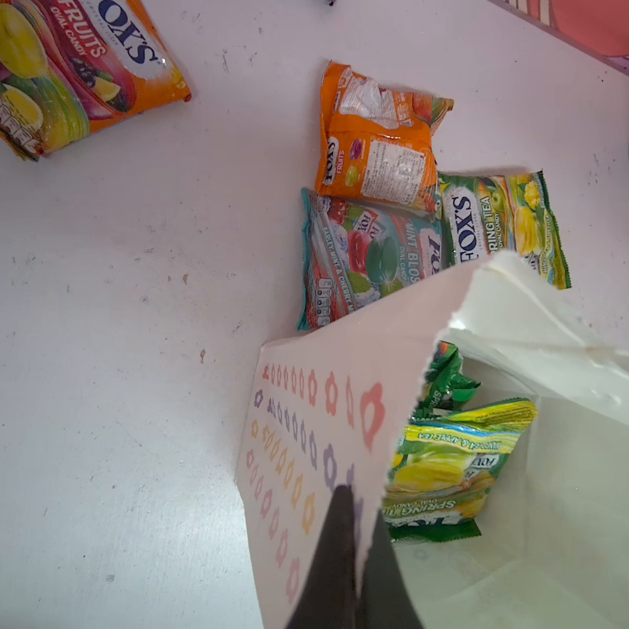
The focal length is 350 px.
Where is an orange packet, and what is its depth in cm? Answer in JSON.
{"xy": [377, 123], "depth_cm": 33.4}
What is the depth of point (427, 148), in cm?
34.6
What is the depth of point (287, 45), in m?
0.359
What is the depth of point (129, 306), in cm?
28.7
